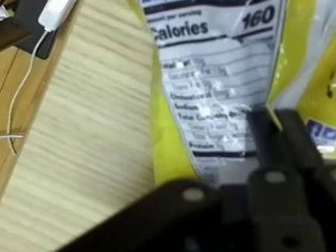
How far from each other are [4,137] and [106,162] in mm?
976

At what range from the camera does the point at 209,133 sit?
17.6 centimetres

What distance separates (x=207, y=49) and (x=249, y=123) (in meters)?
0.024

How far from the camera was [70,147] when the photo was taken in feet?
0.772

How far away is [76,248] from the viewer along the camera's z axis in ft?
0.346

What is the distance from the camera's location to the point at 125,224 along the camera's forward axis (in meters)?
0.112

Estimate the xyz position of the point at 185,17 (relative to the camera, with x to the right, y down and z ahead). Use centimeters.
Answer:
(0.5, -3.1, 16.4)

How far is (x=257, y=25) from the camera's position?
16.2 centimetres

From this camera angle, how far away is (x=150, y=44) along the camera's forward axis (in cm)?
21.7

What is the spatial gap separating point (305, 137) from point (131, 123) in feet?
0.305

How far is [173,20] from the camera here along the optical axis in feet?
0.540

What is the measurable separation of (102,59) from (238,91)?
7.0cm

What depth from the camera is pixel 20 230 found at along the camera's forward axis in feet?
0.819

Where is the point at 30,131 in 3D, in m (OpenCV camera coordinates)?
(-0.055, 0.002, 0.235)

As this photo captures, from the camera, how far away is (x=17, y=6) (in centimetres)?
94.5

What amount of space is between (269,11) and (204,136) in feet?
0.136

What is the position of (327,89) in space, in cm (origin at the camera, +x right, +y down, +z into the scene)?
(4.6, -1.1, 17.1)
